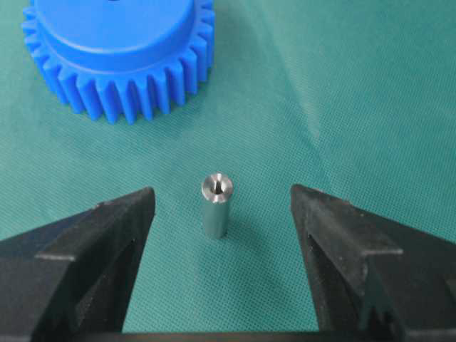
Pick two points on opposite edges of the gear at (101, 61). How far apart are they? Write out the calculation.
Real size ≈ 8.0 cm
Edges: (34, 61), (212, 61)
Apparent size = 212 − 34 = 178 px
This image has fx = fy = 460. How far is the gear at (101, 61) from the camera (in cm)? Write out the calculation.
Distance from the camera = focal length × real size ÷ apparent size = 460 × 8.0 ÷ 178 = 20.7 cm
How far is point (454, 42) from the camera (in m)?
0.244
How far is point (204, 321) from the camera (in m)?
0.181
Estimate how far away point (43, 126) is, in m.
0.216
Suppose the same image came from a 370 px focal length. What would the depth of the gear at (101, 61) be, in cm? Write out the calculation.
Distance from the camera = focal length × real size ÷ apparent size = 370 × 8.0 ÷ 178 = 16.6 cm
